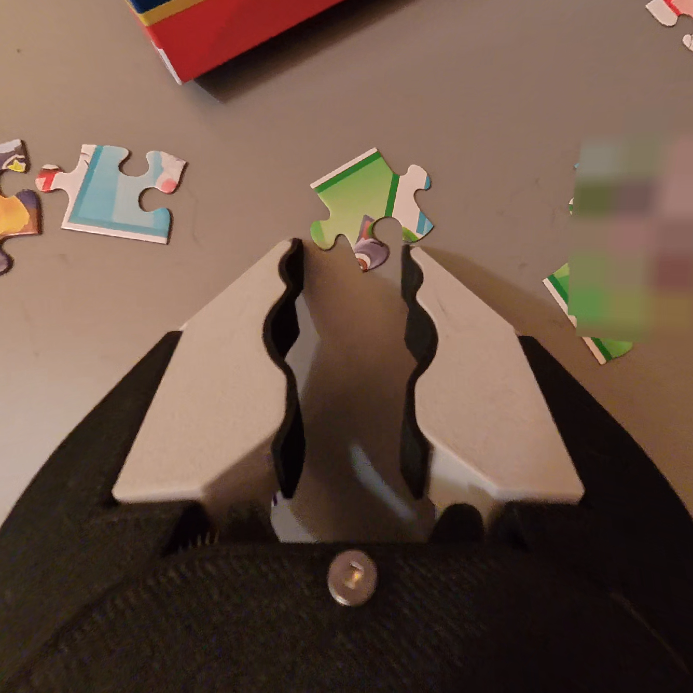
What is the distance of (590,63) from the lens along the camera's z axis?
15.8 cm

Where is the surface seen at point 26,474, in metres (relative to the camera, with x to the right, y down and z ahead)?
(-0.101, 0.038, 0.143)

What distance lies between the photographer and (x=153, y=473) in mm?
70

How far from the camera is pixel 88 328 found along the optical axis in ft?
0.480

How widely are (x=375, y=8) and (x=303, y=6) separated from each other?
0.040 metres

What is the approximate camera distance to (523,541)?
2.47 inches

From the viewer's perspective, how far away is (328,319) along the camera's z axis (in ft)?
0.489

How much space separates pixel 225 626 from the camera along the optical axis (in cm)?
5.1

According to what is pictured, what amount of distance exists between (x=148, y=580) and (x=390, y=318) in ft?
0.360

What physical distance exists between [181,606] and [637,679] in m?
0.049

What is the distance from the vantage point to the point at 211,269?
0.149m

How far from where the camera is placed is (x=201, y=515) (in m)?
0.067

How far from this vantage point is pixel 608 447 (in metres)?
0.071

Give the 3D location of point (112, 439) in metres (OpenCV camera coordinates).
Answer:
(-0.039, 0.014, 0.075)

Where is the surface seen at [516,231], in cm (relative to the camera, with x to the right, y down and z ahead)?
(6.5, -4.6, 15.3)
